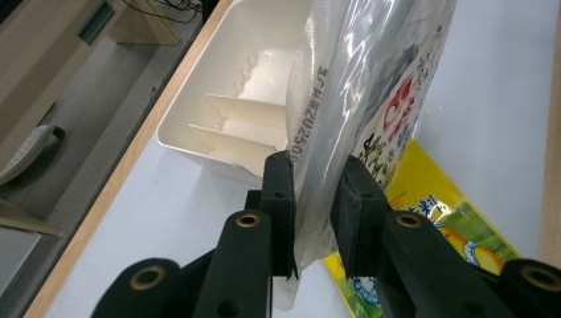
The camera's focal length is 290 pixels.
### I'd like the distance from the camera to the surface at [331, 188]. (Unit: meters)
0.084 meters

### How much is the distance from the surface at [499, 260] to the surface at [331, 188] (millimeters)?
243 millimeters

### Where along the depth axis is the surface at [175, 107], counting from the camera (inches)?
13.4 inches

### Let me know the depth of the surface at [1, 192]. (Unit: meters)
1.572 meters

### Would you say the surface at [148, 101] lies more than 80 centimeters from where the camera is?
Yes

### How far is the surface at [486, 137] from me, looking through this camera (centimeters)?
29.7 centimeters

